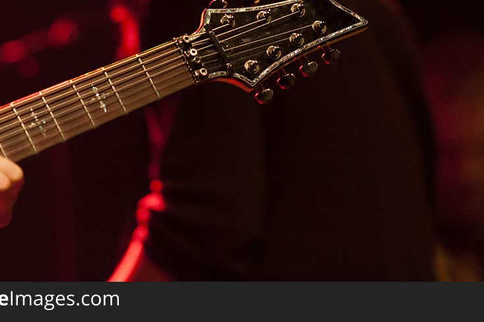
The guitar fret @ (24, 128): how wide? I need it in cm. Answer: 0.3 centimetres
From end to end, how long is the guitar fret @ (24, 128)? I need it in cm. Answer: 5.4 centimetres
What's the spatial distance between the guitar string @ (255, 41) and the black headstock @ (267, 39)? I need it in cm. Answer: 1.4 centimetres
